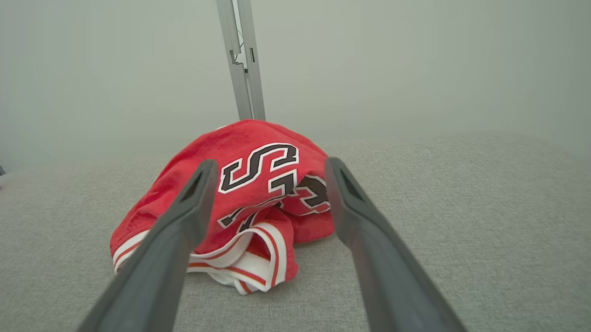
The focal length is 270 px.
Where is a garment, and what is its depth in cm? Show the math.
Position in the image: (269, 214)
Edge pixels: (214, 278), (242, 121)
Span in the image = √((242 - 214)² + (278 - 121)²) = 159 px
True span ≈ 14.1 cm
Distance = focal length · true span / span in the image = 270 · 14.1 / 159 = 23.9 cm
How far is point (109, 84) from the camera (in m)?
0.77
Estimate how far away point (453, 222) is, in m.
0.26
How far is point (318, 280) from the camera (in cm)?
22.4
